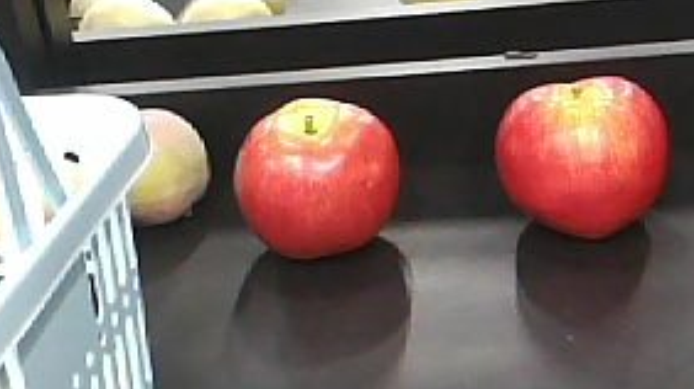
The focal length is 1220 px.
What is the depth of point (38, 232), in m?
0.46
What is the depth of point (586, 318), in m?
0.63
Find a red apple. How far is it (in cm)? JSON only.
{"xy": [318, 173], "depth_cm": 68.0}
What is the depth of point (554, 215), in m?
0.69
